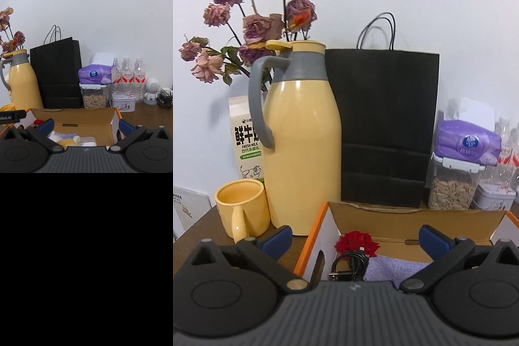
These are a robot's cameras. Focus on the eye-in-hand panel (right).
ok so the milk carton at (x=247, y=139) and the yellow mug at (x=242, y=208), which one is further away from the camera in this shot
milk carton
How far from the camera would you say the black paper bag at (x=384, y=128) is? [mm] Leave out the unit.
380
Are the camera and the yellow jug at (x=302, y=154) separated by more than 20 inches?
no
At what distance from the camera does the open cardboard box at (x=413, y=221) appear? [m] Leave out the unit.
0.296
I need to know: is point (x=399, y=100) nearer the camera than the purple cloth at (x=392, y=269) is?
no
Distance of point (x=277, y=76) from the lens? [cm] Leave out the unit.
25.7
